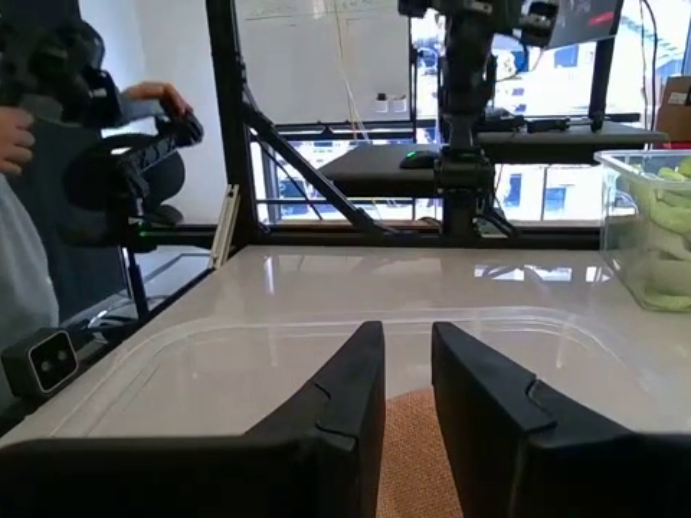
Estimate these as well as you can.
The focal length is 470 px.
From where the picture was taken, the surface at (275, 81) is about 3.540 m away.
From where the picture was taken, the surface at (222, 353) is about 0.480 m away.
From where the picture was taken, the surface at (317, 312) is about 0.560 m away.
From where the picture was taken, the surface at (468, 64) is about 0.599 m away.
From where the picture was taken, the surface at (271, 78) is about 3.535 m away.
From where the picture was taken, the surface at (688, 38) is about 2.984 m away.
